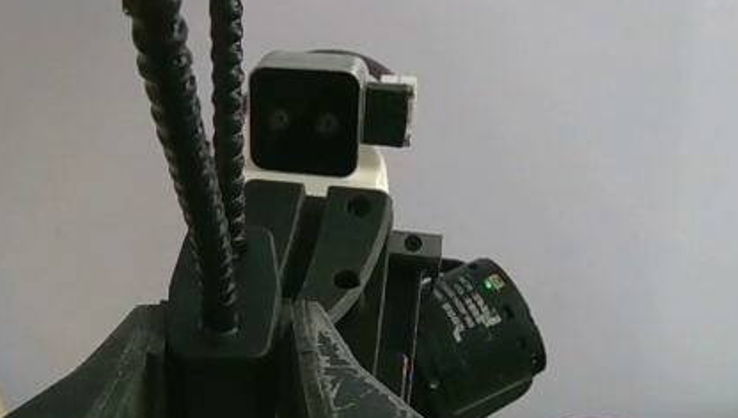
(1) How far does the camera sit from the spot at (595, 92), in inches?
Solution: 33 inches or so.
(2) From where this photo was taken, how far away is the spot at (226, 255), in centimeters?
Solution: Close to 11 centimeters.
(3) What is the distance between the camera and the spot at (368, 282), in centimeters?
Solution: 24 centimeters, roughly.
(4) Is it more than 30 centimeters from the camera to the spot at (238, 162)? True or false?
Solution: false
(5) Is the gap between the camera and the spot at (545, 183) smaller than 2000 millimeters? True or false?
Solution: true
